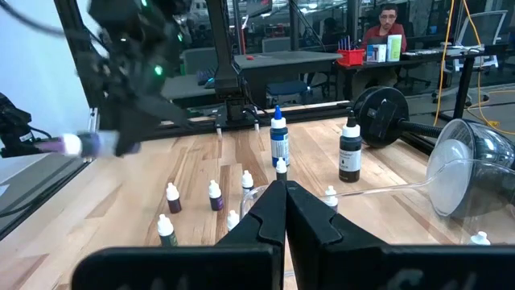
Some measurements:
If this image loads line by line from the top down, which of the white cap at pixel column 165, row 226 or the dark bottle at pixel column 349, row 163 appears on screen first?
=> The dark bottle
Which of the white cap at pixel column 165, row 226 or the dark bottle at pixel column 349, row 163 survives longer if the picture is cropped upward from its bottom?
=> The dark bottle
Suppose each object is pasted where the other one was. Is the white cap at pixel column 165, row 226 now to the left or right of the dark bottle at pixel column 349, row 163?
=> Right
